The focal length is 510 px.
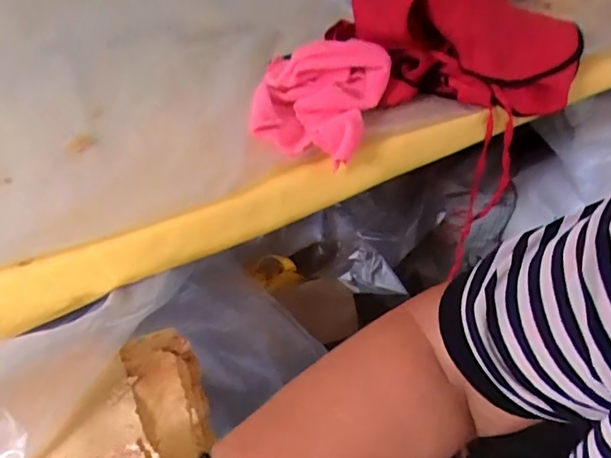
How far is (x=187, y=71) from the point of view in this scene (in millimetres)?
828

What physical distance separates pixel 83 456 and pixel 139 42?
638 mm

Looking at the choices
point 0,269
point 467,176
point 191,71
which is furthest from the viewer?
point 467,176

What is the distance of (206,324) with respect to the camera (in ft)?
2.167

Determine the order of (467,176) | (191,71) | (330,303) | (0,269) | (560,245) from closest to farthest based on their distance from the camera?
(560,245) < (0,269) < (191,71) < (330,303) < (467,176)

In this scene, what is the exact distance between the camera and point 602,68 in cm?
68.4

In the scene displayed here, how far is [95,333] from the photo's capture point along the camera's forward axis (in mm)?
494

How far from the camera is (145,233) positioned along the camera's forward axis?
0.571 m

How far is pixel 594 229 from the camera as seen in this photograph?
26.0 cm

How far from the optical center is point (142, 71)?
0.853 m

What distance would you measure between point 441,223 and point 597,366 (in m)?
0.869

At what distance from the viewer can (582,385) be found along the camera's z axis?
0.262 m

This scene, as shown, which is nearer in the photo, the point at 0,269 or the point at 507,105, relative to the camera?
the point at 0,269

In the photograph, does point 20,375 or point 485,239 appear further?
point 485,239

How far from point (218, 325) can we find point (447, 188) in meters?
0.601

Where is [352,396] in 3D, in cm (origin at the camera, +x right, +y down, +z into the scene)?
(2.9, 10.3, 31.2)

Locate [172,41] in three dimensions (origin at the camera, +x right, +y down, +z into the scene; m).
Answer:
(-0.214, -0.300, 0.814)

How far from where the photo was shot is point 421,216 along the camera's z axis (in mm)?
1078

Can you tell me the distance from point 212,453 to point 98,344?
23.2 centimetres

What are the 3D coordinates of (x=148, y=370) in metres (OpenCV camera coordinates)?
(-0.162, 0.146, 0.525)

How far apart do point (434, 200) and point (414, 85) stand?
1.409ft

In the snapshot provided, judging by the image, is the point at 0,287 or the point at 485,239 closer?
the point at 0,287

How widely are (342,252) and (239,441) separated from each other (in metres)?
0.655
